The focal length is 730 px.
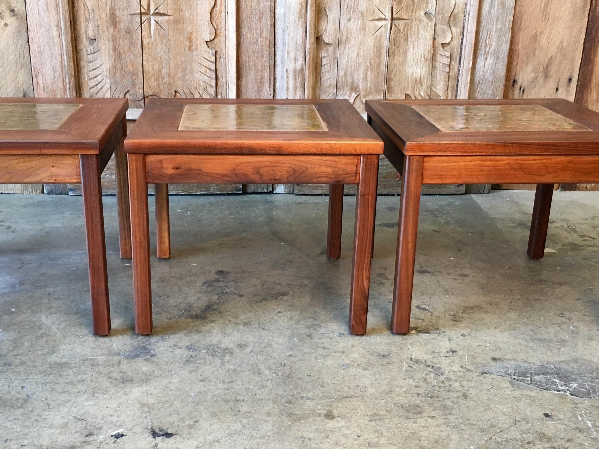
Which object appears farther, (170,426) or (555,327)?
(555,327)

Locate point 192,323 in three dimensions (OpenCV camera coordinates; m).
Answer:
(-0.31, 0.29, 2.08)

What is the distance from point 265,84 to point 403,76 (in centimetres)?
58

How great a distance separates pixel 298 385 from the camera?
5.86 ft

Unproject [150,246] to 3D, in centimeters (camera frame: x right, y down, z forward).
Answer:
(-55, 8, 265)

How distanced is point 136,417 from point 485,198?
217 cm

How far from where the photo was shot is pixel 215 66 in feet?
10.0

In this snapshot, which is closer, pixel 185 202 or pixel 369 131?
pixel 369 131

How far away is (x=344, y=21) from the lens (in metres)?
3.06

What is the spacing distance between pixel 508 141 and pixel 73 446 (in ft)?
4.19

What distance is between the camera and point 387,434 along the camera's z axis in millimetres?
1602

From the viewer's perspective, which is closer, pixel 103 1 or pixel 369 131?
pixel 369 131

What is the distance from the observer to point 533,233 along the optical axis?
2.63 meters

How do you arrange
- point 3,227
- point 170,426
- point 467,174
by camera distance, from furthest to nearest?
point 3,227 > point 467,174 > point 170,426

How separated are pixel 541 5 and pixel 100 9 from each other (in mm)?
1799

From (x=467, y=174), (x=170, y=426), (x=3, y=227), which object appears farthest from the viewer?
(x=3, y=227)

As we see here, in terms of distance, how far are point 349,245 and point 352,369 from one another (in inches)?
35.4

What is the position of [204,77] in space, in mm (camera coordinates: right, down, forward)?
(-398, -609, 3063)

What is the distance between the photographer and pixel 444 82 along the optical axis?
10.4 feet

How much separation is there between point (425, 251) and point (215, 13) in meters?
1.28

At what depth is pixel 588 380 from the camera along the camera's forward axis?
186cm

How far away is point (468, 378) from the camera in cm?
184

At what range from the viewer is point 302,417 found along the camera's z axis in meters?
1.65
